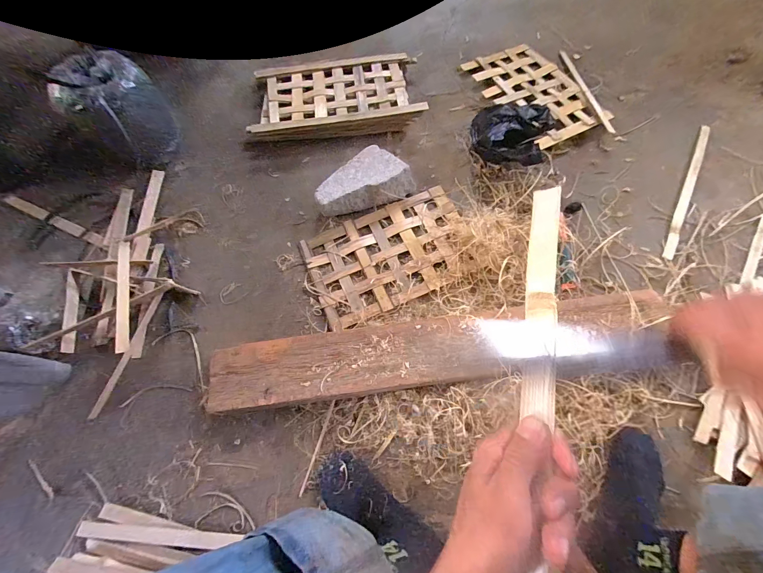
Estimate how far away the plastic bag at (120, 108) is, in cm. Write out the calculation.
Opposite edges: (64, 58), (171, 159)
Actual size ≈ 33.4 cm
Apparent size = √((171 − 64)² + (159 − 58)²) = 147 px
Focal length ≈ 320 px
Distance from the camera = focal length × actual size / apparent size = 320 × 33.4 / 147 = 72.7 cm
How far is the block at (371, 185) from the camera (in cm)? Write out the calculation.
Opposite edges: (314, 198), (409, 166)
Actual size ≈ 23.4 cm
Apparent size = √((409 − 314)² + (198 − 166)²) = 100 px
Distance from the camera = focal length × actual size / apparent size = 320 × 23.4 / 100 = 74.9 cm
